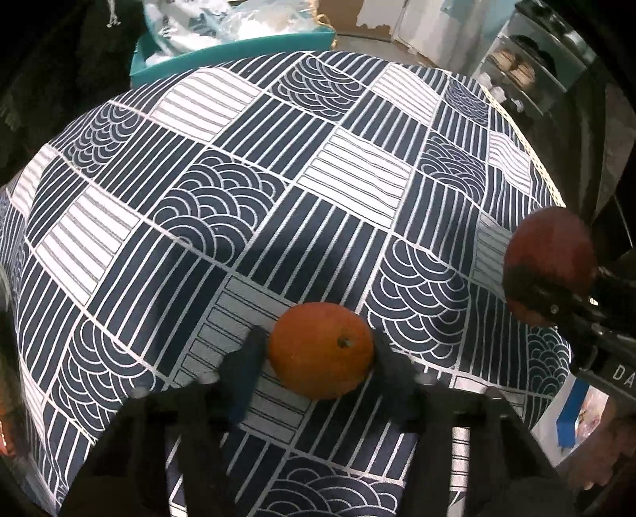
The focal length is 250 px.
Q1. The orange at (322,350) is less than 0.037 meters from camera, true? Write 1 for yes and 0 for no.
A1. 0

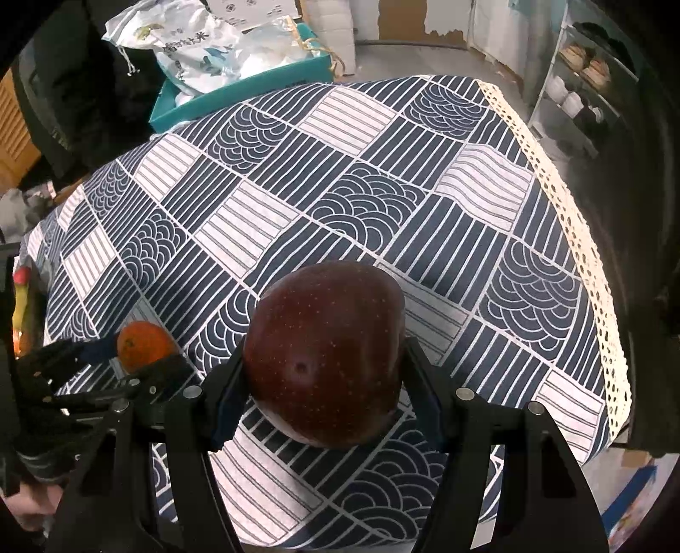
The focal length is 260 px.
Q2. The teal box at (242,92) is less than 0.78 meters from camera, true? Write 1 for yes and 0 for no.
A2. 1

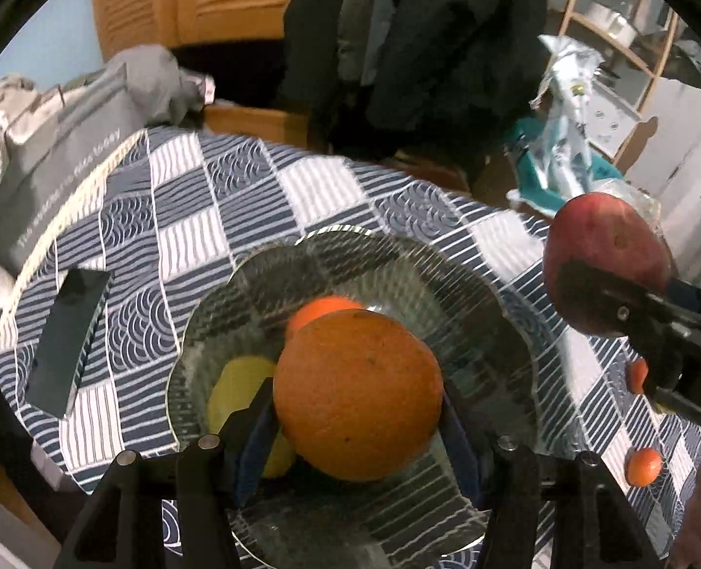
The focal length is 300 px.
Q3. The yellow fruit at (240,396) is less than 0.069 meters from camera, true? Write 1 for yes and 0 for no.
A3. 0

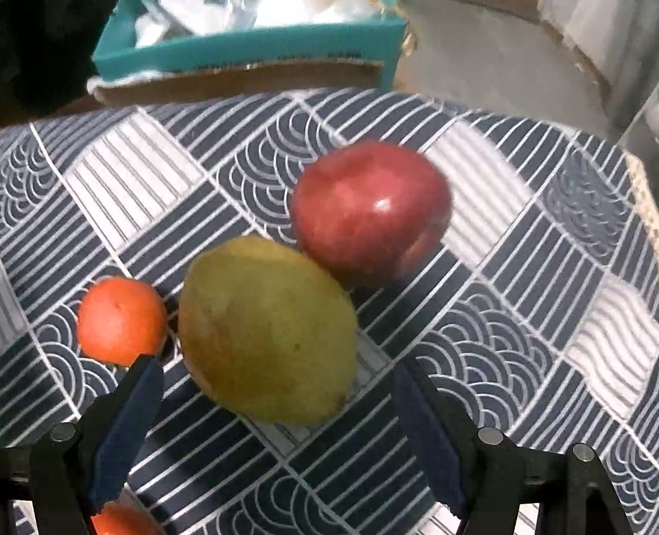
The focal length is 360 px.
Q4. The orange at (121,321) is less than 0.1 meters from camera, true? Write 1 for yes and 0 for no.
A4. 0

